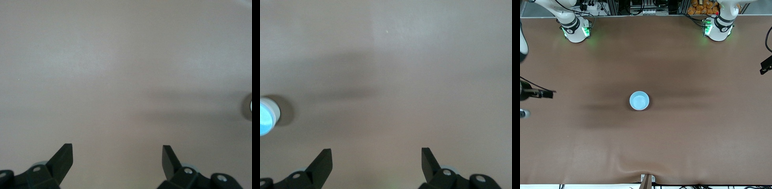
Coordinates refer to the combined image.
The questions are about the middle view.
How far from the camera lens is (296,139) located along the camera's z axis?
570 millimetres

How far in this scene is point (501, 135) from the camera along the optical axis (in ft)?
1.937

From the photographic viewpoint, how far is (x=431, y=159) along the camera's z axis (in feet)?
0.402

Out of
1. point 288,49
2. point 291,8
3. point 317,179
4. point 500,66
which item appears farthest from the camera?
point 500,66

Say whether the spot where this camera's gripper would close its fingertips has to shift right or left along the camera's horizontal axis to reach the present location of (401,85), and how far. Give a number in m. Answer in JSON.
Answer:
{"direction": "right", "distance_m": 0.058}

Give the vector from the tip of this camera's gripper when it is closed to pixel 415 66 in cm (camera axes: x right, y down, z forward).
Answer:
(10.3, -15.2, 33.2)

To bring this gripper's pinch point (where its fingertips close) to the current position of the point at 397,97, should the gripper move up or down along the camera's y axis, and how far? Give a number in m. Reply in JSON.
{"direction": "up", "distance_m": 0.053}

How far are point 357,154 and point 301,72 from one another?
0.363 m

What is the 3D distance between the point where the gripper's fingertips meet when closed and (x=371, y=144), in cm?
44.4

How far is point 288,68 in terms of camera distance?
48.4 centimetres

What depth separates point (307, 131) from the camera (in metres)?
0.559

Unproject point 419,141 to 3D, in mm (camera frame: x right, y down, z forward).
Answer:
(126, 181, 588)

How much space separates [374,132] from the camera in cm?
56.9

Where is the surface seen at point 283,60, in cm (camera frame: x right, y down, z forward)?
(-32.7, -11.1, 47.6)

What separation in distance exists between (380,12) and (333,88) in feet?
0.919

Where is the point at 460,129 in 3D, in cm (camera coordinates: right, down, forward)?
(28.0, 13.2, 57.6)

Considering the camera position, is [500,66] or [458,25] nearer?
[458,25]

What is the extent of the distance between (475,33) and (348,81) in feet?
1.403

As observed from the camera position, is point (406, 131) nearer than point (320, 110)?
No

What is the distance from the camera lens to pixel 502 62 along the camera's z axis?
499 mm

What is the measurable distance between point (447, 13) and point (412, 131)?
404mm

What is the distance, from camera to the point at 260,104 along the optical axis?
0.455 m

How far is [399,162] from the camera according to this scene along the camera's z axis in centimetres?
61.8

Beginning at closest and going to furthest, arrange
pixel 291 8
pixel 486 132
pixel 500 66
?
pixel 291 8
pixel 500 66
pixel 486 132

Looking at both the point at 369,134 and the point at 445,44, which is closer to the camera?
the point at 445,44

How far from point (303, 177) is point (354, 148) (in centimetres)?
51.6

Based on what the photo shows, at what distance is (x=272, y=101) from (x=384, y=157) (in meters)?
0.444
